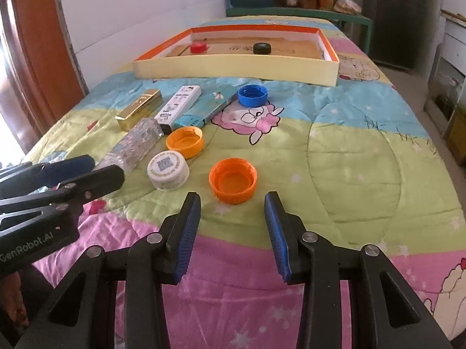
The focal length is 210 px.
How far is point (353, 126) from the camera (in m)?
0.177
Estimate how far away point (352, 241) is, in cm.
10.0
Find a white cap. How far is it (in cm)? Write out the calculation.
Pixel: (168, 169)
Edges: (149, 180), (186, 162)
Size in pixels = sqrt((186 - 149)**2 + (180 - 162)**2) = 41 px
Physical size ~ 2.9 cm
Depth = focal length * physical size / size in pixels = 210 * 2.9 / 41 = 14.9 cm
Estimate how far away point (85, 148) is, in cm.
18.6
